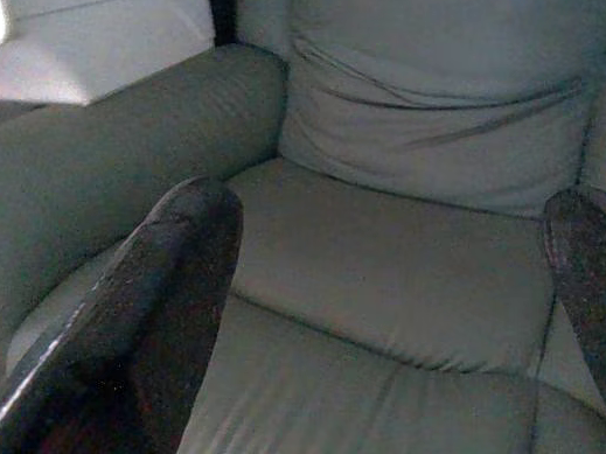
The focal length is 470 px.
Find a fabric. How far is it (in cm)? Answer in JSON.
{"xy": [452, 25], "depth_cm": 60.4}
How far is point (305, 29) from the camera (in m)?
0.71
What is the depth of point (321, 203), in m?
0.66
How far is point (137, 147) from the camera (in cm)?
60.7
